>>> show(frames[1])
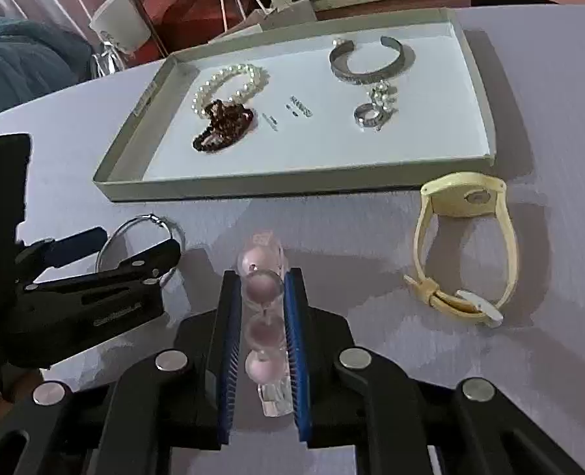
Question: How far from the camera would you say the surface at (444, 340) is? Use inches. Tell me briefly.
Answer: Around 7.4 in.

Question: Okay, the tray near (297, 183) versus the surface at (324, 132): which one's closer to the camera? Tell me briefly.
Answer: The tray near (297, 183), I think.

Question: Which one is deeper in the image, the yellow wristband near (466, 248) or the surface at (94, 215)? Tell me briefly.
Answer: The surface at (94, 215) is further away.

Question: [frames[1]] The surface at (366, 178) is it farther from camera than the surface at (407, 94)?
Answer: No

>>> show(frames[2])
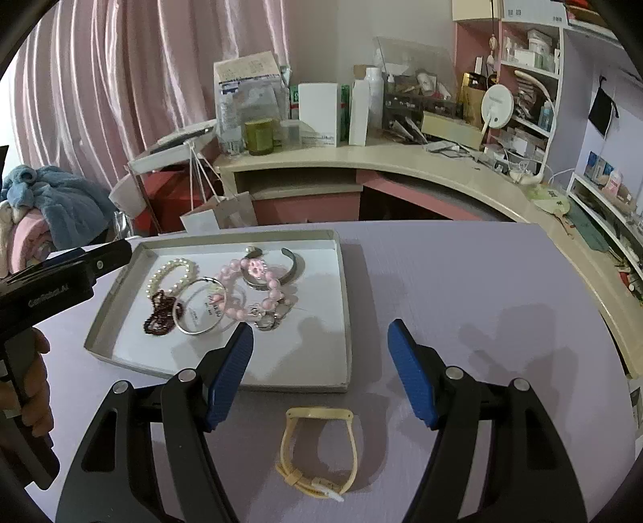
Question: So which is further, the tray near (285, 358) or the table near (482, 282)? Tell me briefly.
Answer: It's the table.

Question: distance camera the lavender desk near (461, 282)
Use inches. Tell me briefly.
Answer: It's roughly 10.6 in from the lens.

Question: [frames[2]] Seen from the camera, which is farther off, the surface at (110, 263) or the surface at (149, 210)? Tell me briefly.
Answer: My answer is the surface at (149, 210).

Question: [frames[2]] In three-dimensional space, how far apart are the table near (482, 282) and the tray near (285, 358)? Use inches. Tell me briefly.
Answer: I get 9.9 in.

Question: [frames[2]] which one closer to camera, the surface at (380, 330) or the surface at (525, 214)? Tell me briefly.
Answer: The surface at (380, 330), it seems.

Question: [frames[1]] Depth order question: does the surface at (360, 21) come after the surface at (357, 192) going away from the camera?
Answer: Yes

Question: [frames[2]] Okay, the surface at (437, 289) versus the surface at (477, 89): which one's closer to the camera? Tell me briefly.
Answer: Pretty sure it's the surface at (437, 289).

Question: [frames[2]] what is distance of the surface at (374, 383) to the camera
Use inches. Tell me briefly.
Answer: That's 7.6 in.

